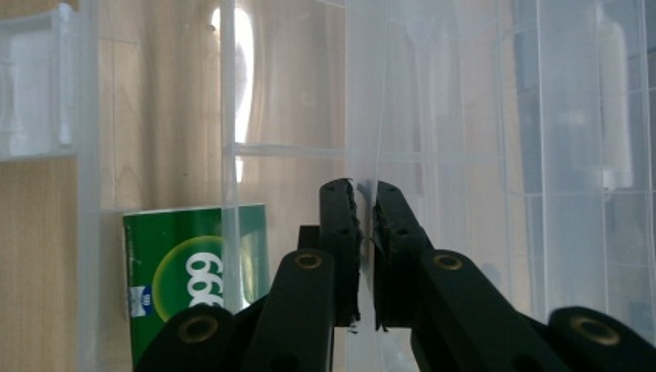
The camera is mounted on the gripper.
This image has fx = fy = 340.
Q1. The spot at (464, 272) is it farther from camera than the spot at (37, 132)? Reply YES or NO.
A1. NO

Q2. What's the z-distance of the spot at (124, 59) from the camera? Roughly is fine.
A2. 24 cm

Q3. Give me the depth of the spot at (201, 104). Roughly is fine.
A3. 26 cm

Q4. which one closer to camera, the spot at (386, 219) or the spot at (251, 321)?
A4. The spot at (251, 321)

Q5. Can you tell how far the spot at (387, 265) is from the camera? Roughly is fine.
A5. 8 cm

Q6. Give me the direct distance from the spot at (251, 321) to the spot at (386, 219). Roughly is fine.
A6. 4 cm

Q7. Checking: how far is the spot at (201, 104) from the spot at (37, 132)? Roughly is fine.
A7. 12 cm

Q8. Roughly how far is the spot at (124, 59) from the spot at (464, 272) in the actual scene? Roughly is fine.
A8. 27 cm

